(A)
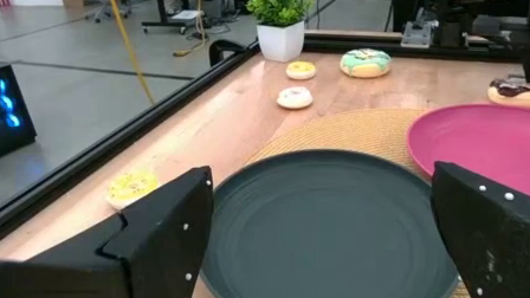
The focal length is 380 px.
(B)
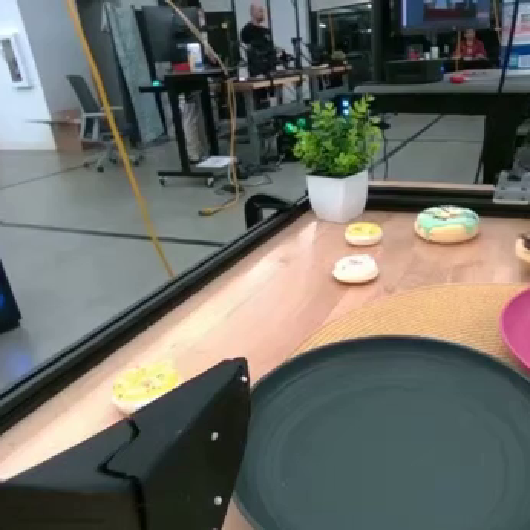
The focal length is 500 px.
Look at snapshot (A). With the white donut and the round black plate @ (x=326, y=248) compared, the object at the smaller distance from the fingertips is the round black plate.
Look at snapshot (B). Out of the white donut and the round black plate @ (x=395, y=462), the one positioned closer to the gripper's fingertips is the round black plate.
